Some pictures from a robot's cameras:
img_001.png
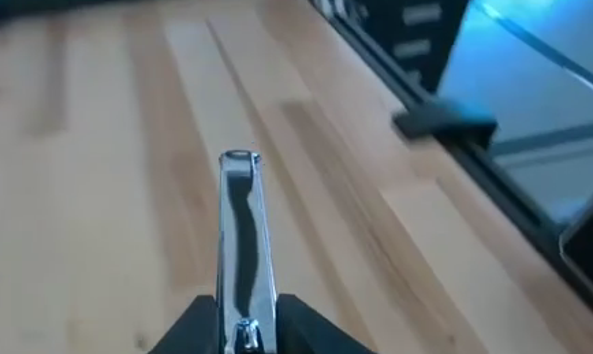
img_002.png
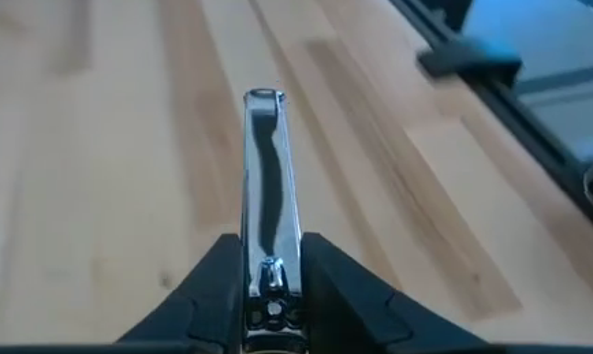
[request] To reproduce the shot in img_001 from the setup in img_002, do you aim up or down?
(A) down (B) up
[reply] (B)
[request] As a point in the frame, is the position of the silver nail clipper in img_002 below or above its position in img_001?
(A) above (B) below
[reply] (A)
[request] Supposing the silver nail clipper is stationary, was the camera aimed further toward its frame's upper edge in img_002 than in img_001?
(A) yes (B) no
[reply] (B)
